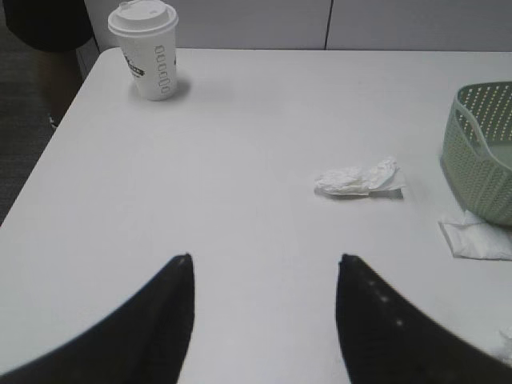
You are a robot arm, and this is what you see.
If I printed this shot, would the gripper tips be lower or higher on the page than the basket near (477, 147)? The gripper tips are lower in the shot.
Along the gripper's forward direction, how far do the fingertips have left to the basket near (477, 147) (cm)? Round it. That'd be 29 centimeters.
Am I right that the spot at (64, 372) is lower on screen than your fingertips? Yes.
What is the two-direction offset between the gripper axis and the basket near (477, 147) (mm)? The gripper should go 220 millimeters to the right and 38 millimeters down.
